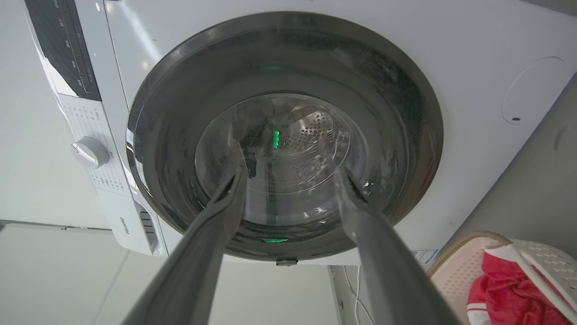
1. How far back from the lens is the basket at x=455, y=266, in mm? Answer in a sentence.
From where the picture was taken, the basket at x=455, y=266 is about 429 mm away.
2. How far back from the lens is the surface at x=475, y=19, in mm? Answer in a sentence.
From where the picture was taken, the surface at x=475, y=19 is about 273 mm away.
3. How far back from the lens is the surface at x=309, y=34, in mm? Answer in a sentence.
From where the picture was taken, the surface at x=309, y=34 is about 234 mm away.
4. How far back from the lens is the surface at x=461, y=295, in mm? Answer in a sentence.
From where the picture was taken, the surface at x=461, y=295 is about 463 mm away.
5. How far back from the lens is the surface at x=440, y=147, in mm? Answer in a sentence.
From where the picture was taken, the surface at x=440, y=147 is about 335 mm away.
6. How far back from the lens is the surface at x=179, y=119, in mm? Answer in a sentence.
From where the picture was taken, the surface at x=179, y=119 is about 294 mm away.
